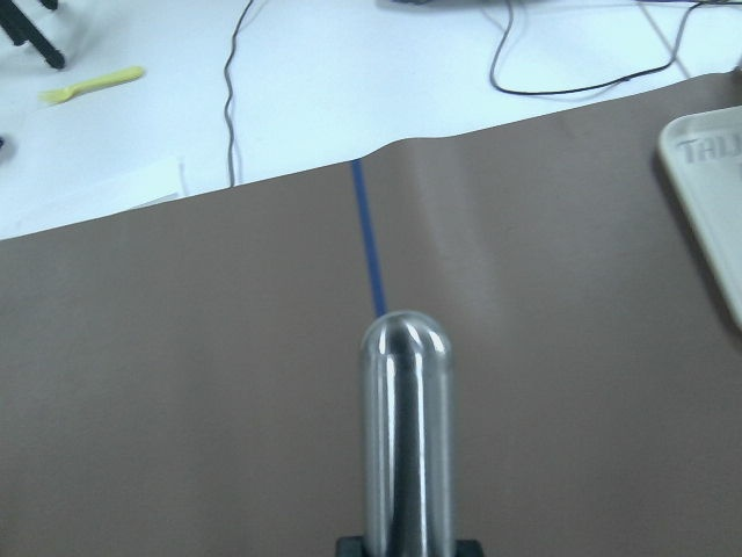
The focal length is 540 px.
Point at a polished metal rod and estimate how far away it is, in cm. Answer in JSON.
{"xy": [406, 431], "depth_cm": 11.2}
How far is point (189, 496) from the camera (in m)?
0.392
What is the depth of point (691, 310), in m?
0.406
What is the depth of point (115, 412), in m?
0.433
